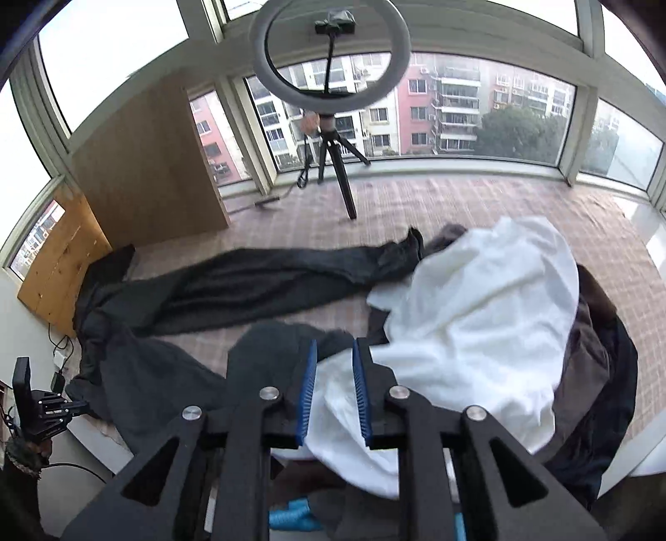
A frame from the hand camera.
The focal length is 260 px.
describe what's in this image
A black two-jaw gripper is over a pile of dark and white clothes on a checked cloth by a curved bay window, with a ring light on a small tripod, wooden boards at the left and apartment buildings outside.

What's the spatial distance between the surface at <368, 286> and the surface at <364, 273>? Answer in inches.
0.7 inches

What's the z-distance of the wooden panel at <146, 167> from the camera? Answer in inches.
17.5 inches

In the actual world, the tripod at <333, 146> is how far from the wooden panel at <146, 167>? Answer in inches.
17.6 inches

